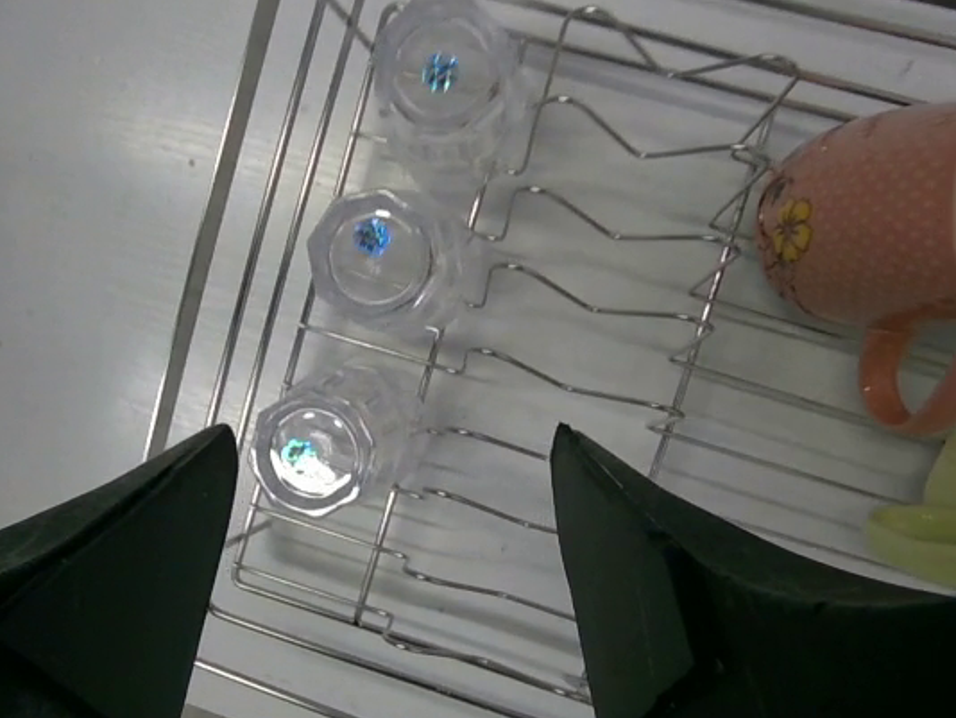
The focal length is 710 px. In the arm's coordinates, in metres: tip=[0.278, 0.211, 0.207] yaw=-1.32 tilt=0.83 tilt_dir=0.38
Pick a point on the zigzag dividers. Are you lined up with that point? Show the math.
Zigzag dividers: at (620, 310)
Going straight down, the gripper lands at: (465, 373)
Gap right in the picture ≈ 0.073 m
Gap up in the picture ≈ 0.031 m
Picture right, in the arm's axes = (cos(yaw), sin(yaw)) = (cos(-1.32), sin(-1.32)) = (0.248, -0.969)
Picture up, in the arm's axes = (-sin(yaw), cos(yaw)) = (0.969, 0.248)
Move = gap right × picture right + gap up × picture up = 0.073 × (0.248, -0.969) + 0.031 × (0.969, 0.248) = (0.048, -0.063) m
Target = tip + move = (0.278, 0.211) + (0.048, -0.063) = (0.326, 0.148) m
Length of the move = √(0.048² + (-0.063)²) = 0.079 m
Lined up (within 0.02 m)? 0.079 ≥ 0.02, so no
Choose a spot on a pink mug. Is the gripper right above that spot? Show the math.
Pink mug: at (867, 237)
Going straight down, the gripper lands at: (465, 373)
Gap right in the picture ≈ 0.135 m
Gap up in the picture ≈ 0.053 m
Picture right, in the arm's axes = (cos(yaw), sin(yaw)) = (cos(-1.32), sin(-1.32)) = (0.248, -0.969)
Picture up, in the arm's axes = (-sin(yaw), cos(yaw)) = (0.969, 0.248)
Move = gap right × picture right + gap up × picture up = 0.135 × (0.248, -0.969) + 0.053 × (0.969, 0.248) = (0.085, -0.118) m
Target = tip + move = (0.278, 0.211) + (0.085, -0.118) = (0.363, 0.093) m
Length of the move = √(0.085² + (-0.118)²) = 0.145 m
Lined up (within 0.02 m)? 0.145 ≥ 0.02, so no
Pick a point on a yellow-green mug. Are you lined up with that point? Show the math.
Yellow-green mug: at (930, 532)
Going straight down, the gripper lands at: (465, 373)
Gap right in the picture ≈ 0.183 m
Gap up in the picture ≈ -0.055 m
Picture right, in the arm's axes = (cos(yaw), sin(yaw)) = (cos(-1.32), sin(-1.32)) = (0.248, -0.969)
Picture up, in the arm's axes = (-sin(yaw), cos(yaw)) = (0.969, 0.248)
Move = gap right × picture right + gap up × picture up = 0.183 × (0.248, -0.969) + (-0.055) × (0.969, 0.248) = (-0.008, -0.191) m
Target = tip + move = (0.278, 0.211) + (-0.008, -0.191) = (0.270, 0.020) m
Length of the move = √((-0.008)² + (-0.191)²) = 0.191 m
Lined up (within 0.02 m)? 0.191 ≥ 0.02, so no
